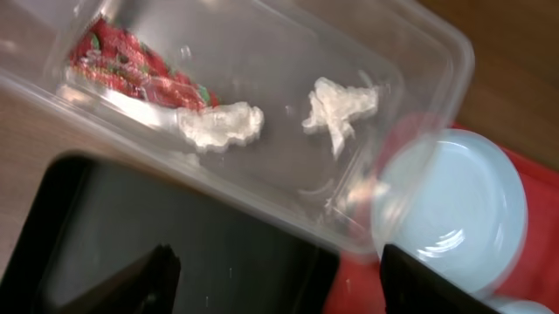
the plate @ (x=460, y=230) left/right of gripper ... right
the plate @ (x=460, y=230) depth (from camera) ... 0.326 meters
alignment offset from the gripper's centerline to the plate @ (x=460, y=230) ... 0.210 meters right / 0.147 meters down
